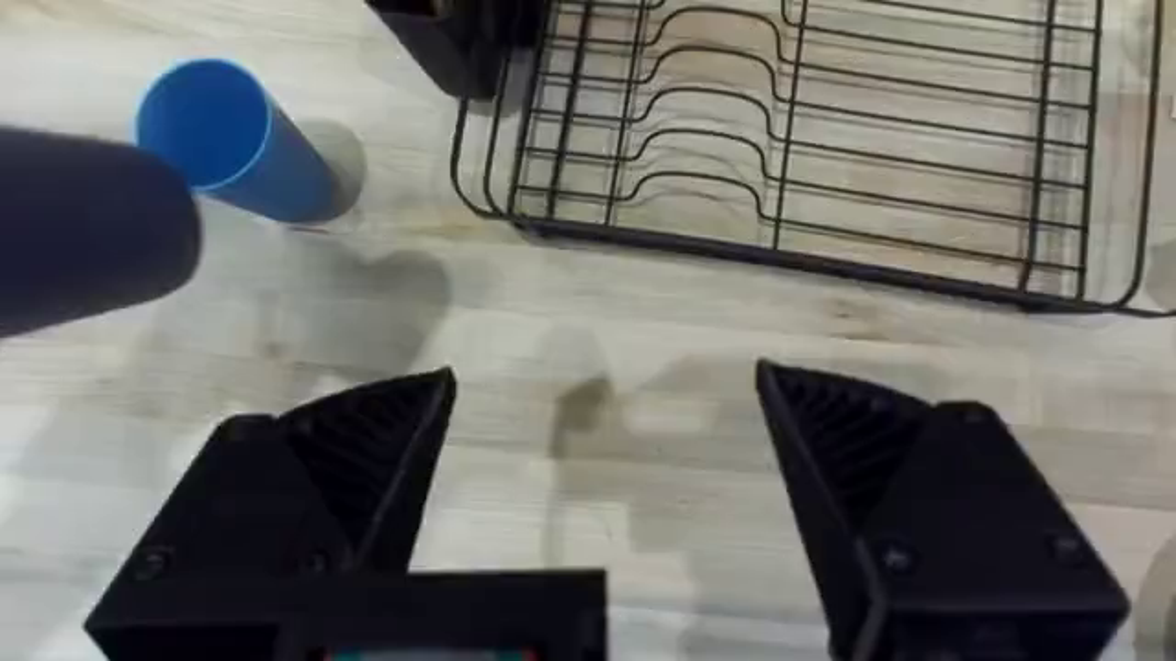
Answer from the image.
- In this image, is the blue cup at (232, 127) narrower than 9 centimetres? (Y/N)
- Y
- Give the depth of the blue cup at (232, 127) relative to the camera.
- 42.7 centimetres
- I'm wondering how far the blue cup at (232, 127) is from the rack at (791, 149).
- 36.4 centimetres
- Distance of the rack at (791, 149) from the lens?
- 45.5 centimetres
